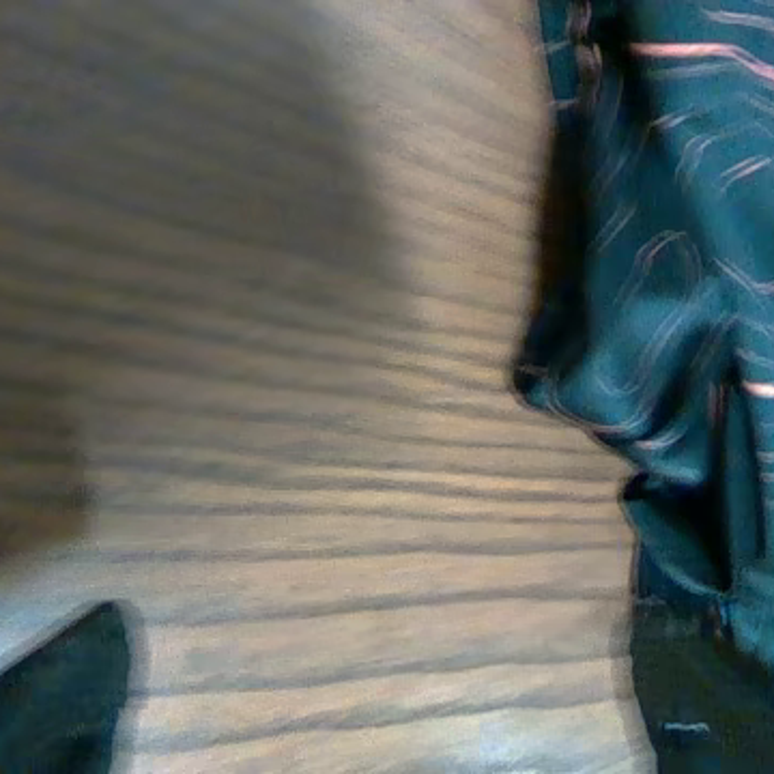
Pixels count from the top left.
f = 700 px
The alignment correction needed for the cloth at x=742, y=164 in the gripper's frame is 9 cm to the right and 5 cm up.
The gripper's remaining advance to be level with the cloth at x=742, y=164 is 12 cm.
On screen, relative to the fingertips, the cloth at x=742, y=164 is higher.
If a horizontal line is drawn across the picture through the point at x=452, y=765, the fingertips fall above it.
